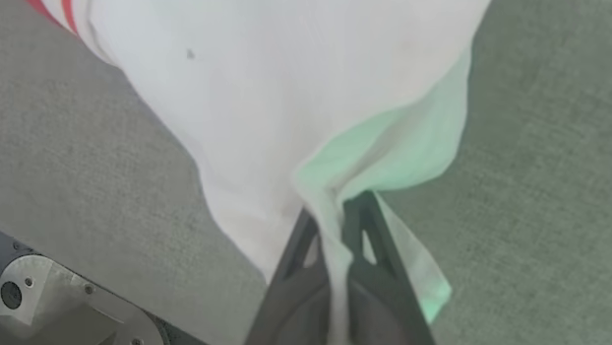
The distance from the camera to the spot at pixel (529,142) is 12.7 cm.
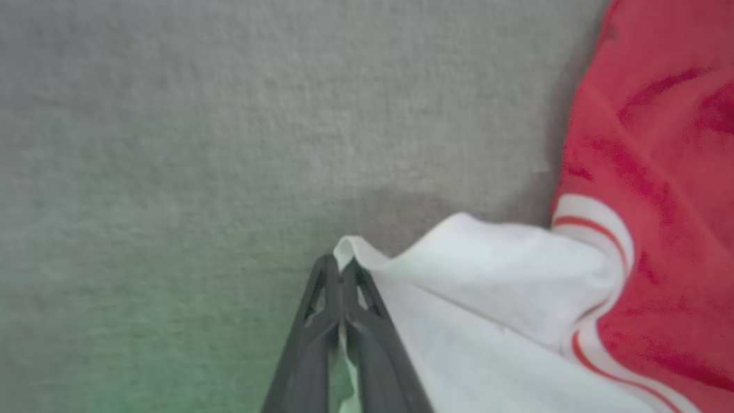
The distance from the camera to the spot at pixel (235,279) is 9.6 cm.
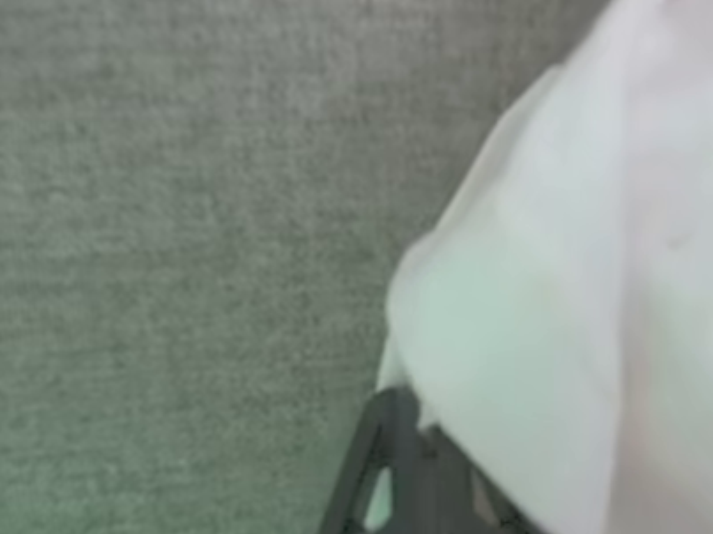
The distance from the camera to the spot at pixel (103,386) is 10.0 cm.
